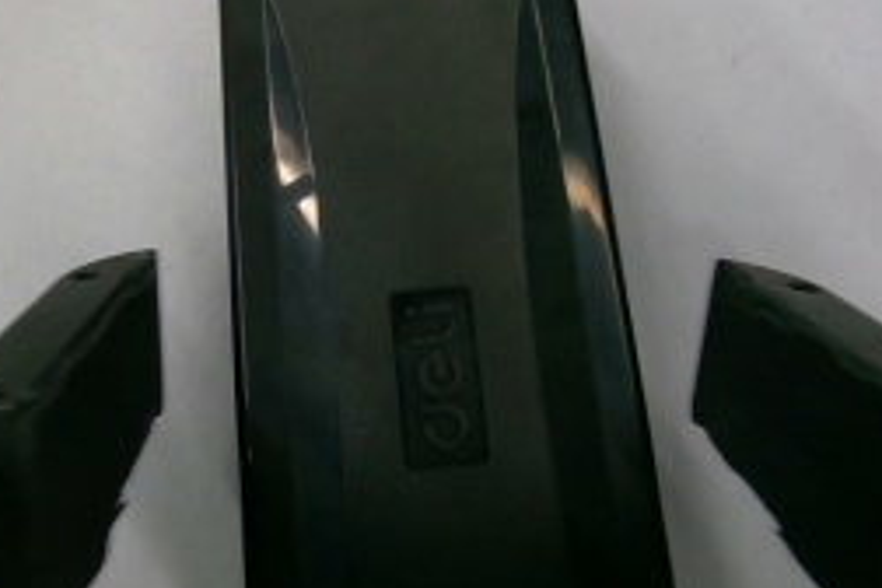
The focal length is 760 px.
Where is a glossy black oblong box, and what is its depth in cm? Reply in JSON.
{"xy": [453, 516], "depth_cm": 8.7}
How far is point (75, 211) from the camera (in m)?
0.12
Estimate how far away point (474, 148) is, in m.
0.10
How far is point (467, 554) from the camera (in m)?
0.09
